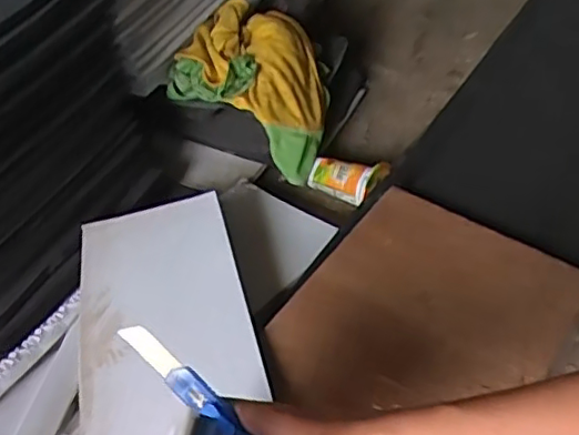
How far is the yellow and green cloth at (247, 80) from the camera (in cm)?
86.4
